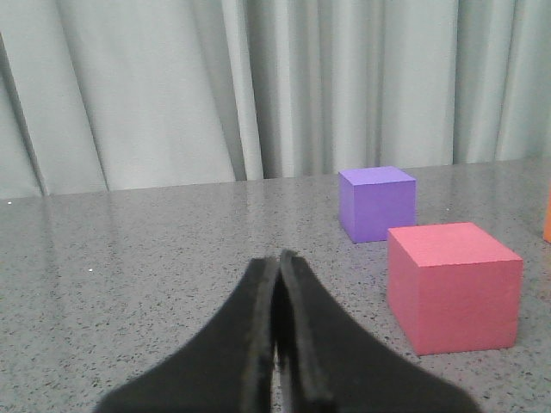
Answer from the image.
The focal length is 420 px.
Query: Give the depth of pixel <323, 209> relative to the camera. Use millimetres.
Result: ~516 mm
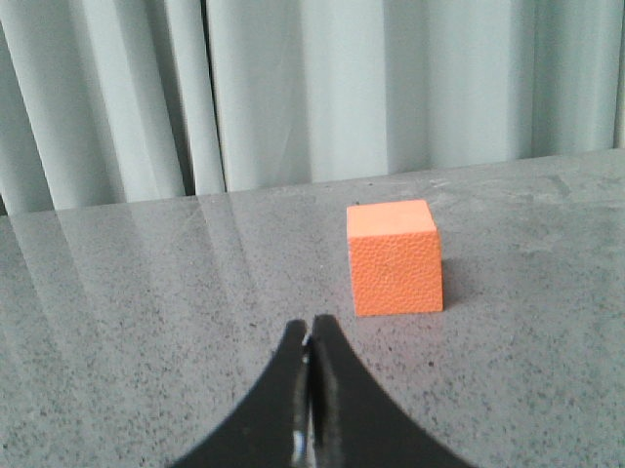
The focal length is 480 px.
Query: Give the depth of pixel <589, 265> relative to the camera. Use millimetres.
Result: ~359 mm
